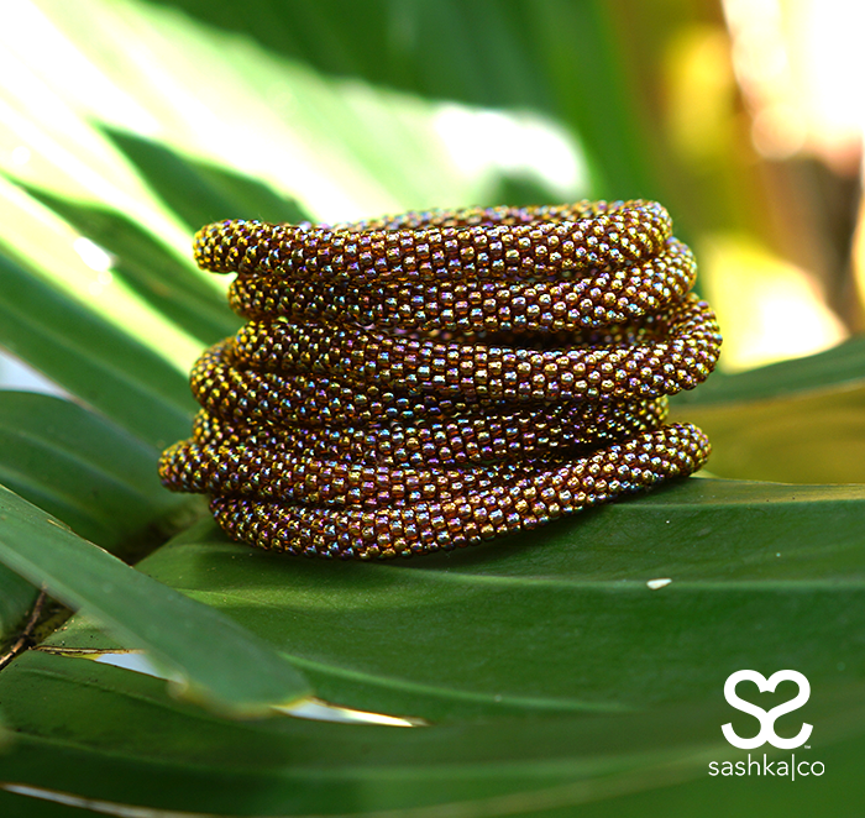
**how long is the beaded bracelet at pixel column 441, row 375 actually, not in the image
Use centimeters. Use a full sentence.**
The estimate for the length of the beaded bracelet at pixel column 441, row 375 is 7.8 cm.

